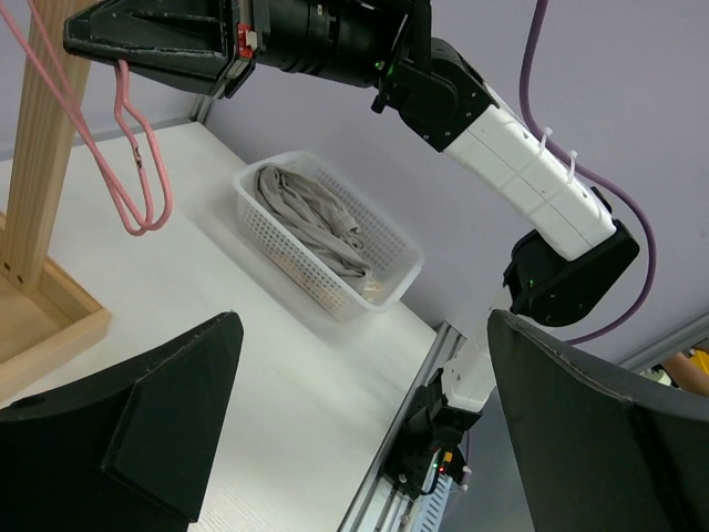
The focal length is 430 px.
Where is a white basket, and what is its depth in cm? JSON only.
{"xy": [394, 257], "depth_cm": 91.0}
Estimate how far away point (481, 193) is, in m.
0.806
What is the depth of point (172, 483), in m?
0.099
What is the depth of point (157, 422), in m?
0.093
